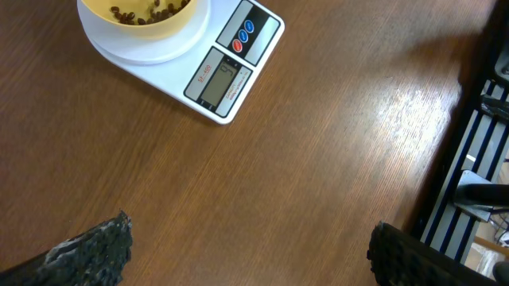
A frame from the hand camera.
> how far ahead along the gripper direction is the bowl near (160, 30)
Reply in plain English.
The gripper's remaining advance to be level with the bowl is 20.3 cm.
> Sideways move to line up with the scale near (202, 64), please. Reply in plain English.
The lateral move that lines the hand up with the scale is 6.0 cm left.
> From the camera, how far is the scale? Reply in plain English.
The depth of the scale is 29.5 cm.
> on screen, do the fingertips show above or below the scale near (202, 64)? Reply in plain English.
The fingertips appear below the scale near (202, 64) in the shot.
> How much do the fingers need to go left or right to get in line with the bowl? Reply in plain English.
Taken left-right from the claw, the bowl is located 9.2 cm left.
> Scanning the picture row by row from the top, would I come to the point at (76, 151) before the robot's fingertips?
Yes.
